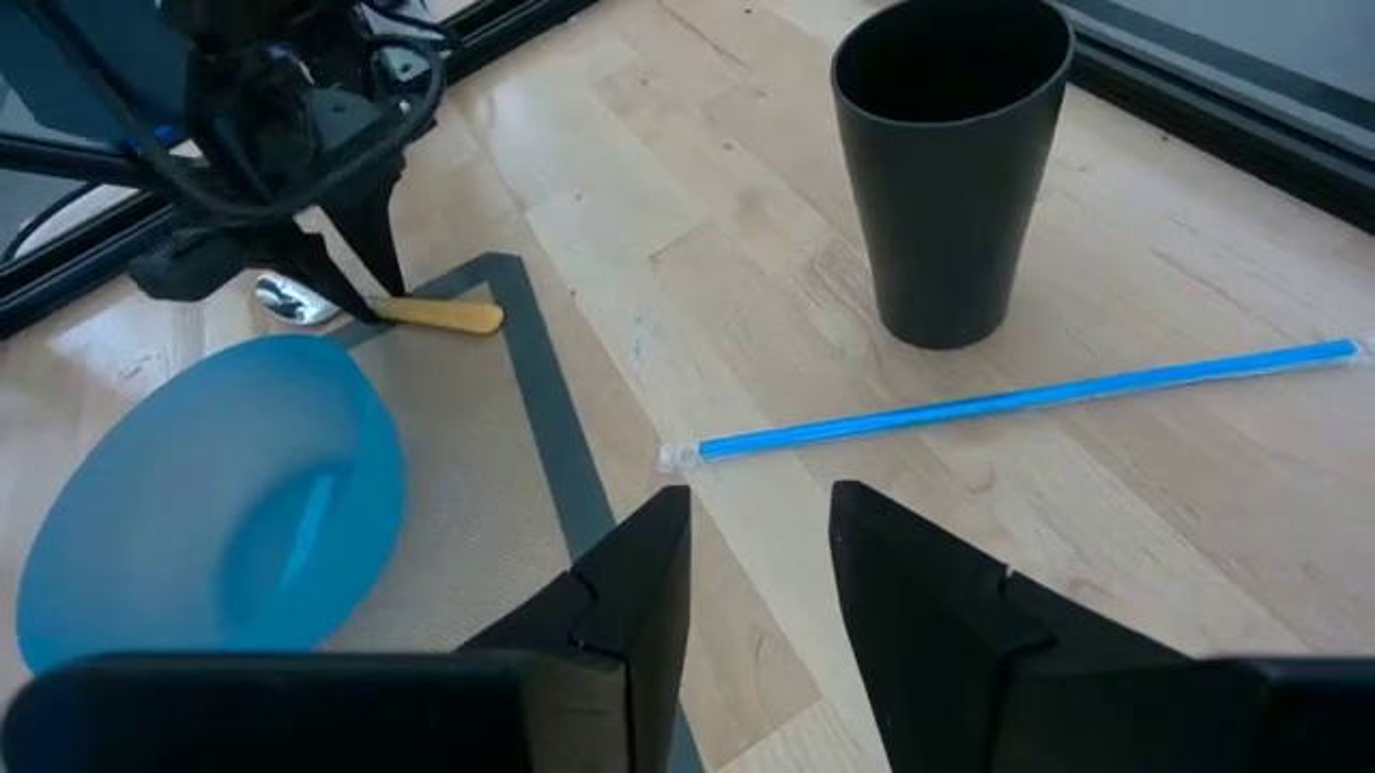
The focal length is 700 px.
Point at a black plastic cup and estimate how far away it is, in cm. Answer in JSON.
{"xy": [952, 65], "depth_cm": 26.4}
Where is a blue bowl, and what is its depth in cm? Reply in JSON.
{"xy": [218, 540], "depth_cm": 35.8}
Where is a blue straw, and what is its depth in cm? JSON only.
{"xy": [1328, 353], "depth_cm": 26.4}
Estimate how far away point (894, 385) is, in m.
0.313
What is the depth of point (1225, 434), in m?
0.262
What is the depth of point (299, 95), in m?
0.340
